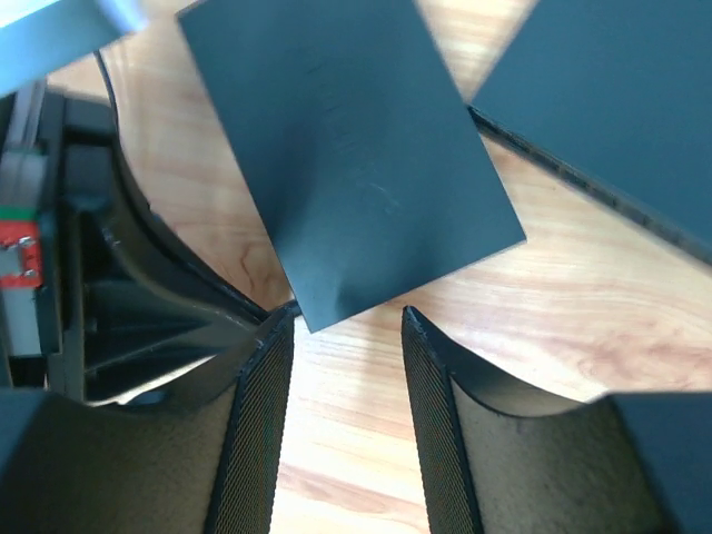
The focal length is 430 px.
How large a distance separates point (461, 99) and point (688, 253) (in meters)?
0.12

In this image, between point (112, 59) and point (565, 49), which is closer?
point (565, 49)

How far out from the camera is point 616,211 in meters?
0.19

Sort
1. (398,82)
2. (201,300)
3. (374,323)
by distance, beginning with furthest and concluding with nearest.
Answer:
(374,323), (398,82), (201,300)

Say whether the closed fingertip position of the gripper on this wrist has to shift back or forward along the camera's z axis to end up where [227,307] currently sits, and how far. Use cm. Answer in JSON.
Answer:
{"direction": "forward", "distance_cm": 2.4}

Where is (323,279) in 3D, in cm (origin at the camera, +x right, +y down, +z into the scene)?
(-1.2, 0.6, 18.5)

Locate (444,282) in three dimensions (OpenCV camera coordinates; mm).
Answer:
(44, 8, 203)

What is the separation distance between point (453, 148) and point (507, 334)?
8.8 centimetres

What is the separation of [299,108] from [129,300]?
4.11 inches

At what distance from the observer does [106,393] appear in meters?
0.16

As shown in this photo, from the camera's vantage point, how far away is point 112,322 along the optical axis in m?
0.15

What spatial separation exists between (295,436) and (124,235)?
0.464 ft

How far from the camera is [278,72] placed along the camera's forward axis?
0.617 ft

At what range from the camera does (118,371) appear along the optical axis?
0.546 feet

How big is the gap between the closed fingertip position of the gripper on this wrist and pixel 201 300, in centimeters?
5.4

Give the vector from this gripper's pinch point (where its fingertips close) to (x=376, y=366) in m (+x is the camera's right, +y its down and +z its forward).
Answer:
(0.013, 0.029, 0.059)

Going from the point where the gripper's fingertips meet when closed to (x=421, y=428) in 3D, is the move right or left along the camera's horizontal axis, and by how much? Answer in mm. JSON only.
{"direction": "right", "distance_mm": 21}

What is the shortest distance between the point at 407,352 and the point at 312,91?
4.61 inches

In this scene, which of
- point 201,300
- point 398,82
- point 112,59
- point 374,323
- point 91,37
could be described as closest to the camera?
point 91,37

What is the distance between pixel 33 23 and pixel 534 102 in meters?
0.16

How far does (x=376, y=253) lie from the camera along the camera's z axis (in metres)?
0.18

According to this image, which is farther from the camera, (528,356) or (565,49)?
(528,356)

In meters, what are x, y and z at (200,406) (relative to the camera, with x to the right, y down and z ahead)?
(-0.025, 0.023, 0.070)

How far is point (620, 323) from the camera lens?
19.2cm

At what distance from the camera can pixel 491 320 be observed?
200 millimetres

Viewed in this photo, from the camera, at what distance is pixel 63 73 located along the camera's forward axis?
0.765ft
